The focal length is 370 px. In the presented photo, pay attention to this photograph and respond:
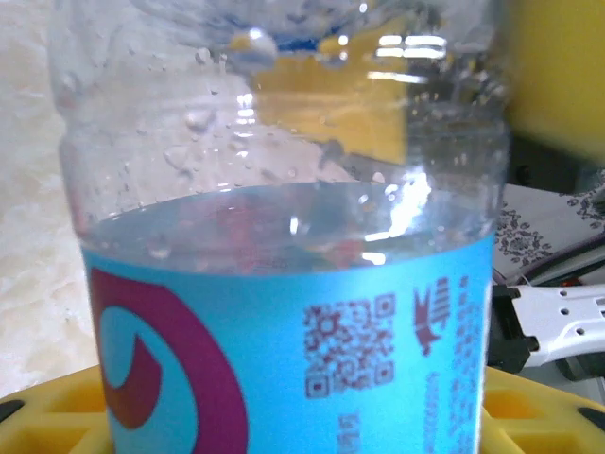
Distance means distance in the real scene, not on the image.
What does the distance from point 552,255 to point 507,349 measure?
0.42 meters

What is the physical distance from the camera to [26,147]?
0.31m

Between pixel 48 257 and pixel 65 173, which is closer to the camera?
pixel 48 257

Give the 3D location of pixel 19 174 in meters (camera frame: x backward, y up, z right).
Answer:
(-0.295, 0.045, -0.222)

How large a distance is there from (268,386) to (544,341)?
351 mm

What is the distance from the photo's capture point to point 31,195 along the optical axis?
29.3cm

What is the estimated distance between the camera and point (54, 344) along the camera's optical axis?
0.25m

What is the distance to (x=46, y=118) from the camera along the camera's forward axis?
331mm

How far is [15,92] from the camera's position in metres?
0.33

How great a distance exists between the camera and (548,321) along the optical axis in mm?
316

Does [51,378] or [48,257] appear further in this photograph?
[48,257]

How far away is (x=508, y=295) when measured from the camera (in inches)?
13.23

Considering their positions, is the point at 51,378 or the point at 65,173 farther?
the point at 65,173

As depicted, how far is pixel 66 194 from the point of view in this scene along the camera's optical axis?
0.30 meters

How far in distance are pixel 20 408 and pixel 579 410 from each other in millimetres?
94

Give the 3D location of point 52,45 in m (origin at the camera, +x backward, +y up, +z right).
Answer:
(-0.362, 0.181, -0.240)

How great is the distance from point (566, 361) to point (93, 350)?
0.71m

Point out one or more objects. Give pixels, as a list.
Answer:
- blue-label bottle (284, 359)
